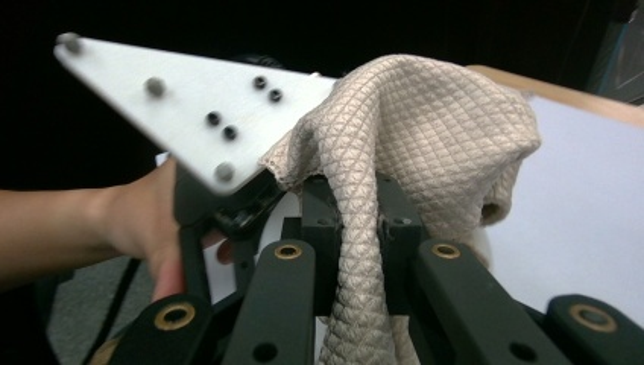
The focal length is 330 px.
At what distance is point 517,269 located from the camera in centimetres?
24.5

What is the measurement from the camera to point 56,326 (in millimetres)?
1037

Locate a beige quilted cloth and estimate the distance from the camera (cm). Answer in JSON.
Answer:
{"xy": [410, 152], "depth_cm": 10.3}

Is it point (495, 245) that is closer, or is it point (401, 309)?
point (401, 309)

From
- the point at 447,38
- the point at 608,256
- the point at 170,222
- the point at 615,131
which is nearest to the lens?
the point at 170,222

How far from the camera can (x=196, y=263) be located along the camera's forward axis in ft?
0.45

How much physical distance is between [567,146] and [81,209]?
44.8 centimetres

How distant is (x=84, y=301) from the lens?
3.610 ft

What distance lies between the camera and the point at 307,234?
0.08 meters

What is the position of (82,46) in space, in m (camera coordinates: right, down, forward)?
(-0.075, -0.043, 0.103)

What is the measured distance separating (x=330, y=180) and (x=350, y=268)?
0.075 feet

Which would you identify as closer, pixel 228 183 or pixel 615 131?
pixel 228 183

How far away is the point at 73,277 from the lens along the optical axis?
47.10 inches

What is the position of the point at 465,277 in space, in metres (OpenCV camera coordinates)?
(0.027, 0.018, 0.062)

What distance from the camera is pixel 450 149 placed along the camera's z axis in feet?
0.32

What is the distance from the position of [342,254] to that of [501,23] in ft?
4.86

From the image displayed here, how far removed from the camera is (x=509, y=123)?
9.4 cm

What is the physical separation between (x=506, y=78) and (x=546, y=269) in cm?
42.7
